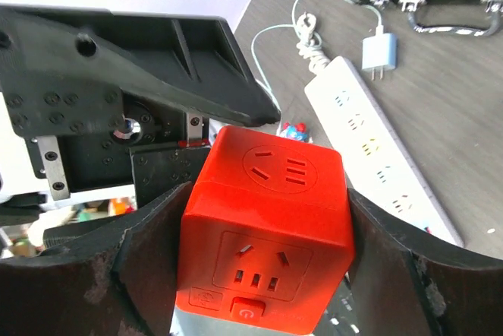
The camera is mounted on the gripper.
To set a sponge in the same half of the image as the white power strip at pixel (383,172), should the robot put it in the right or left half? right
Would the white power strip at pixel (383,172) survive a crop that discards everything to the left of the gripper? yes
When painting this scene from back to front, would the white power strip at pixel (383,172) be painted before the red plug at pixel (267,237)? yes
